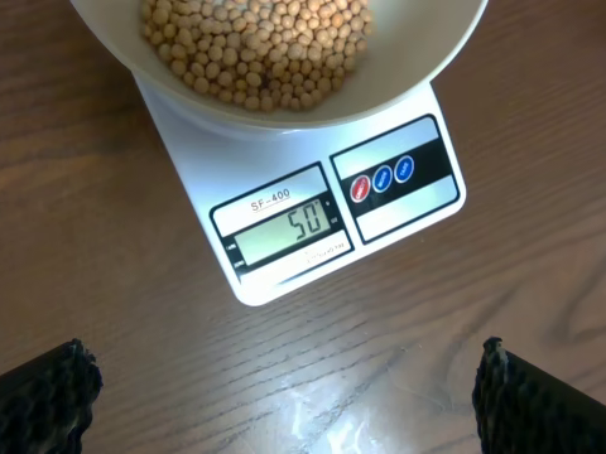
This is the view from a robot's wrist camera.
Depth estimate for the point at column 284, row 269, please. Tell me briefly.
0.233 meters.
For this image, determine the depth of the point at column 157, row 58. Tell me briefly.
Close to 0.186 meters.
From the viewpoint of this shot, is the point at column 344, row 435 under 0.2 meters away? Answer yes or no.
No.
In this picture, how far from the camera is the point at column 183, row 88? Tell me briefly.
Its depth is about 0.192 meters.
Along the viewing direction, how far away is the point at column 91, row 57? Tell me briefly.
Around 0.228 meters.
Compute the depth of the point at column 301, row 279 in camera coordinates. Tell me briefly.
Somewhere near 0.236 meters.
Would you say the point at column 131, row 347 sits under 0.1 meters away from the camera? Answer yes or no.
No.
